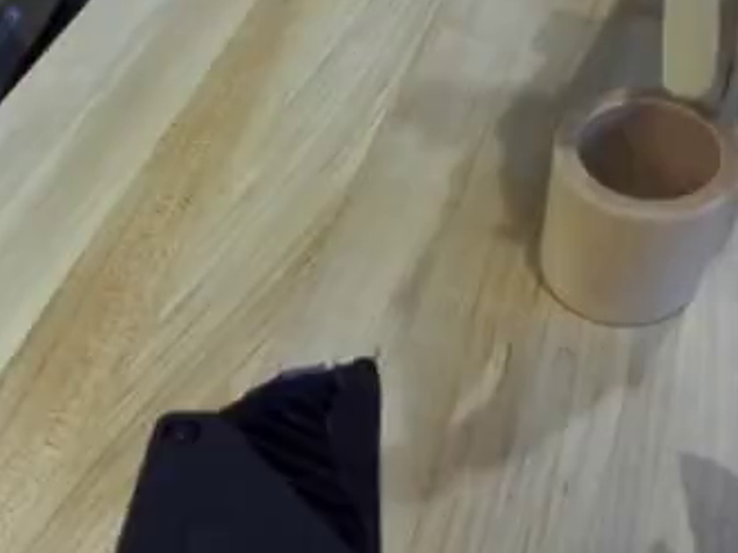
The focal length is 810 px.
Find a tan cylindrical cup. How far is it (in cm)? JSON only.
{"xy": [645, 177], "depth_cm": 28.8}
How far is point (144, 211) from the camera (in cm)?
33.5
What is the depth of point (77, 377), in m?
0.291
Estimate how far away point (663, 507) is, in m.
0.249
